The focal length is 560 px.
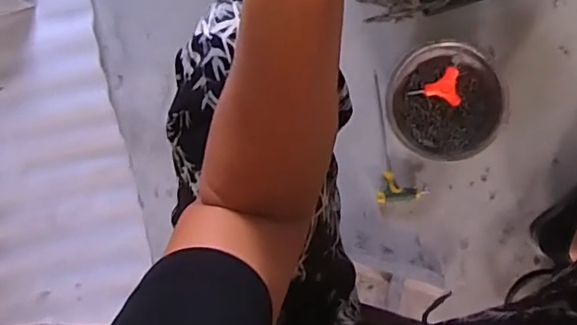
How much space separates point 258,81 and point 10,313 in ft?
3.14

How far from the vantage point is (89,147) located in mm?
1067

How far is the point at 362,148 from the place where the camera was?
2.949 feet

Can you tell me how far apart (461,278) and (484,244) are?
6.8 centimetres

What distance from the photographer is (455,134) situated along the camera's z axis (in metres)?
0.88

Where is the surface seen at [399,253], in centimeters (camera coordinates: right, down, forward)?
(18.5, 15.2, 91.9)

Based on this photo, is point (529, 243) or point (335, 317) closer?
point (335, 317)

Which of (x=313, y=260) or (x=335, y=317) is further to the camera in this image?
(x=335, y=317)

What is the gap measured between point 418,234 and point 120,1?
63.9 cm

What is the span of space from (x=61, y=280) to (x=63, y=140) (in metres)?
0.26

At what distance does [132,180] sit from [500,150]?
2.022 ft

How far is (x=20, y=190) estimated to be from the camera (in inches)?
40.32

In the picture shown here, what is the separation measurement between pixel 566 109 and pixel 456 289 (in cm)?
33.8

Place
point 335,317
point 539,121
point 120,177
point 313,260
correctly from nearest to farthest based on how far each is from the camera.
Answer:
point 313,260 → point 335,317 → point 539,121 → point 120,177

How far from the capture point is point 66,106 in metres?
1.02

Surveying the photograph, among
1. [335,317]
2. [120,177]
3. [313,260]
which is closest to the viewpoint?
[313,260]

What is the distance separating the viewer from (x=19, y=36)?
1.08 m

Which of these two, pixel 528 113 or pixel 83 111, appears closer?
pixel 528 113

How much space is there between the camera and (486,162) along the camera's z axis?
2.881ft

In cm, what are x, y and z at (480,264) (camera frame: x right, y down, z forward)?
(31.7, 16.8, 90.0)

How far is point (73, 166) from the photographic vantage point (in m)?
1.05

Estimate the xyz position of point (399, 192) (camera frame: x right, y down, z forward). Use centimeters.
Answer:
(18.0, 4.8, 89.3)

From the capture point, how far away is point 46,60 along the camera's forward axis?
0.98 metres
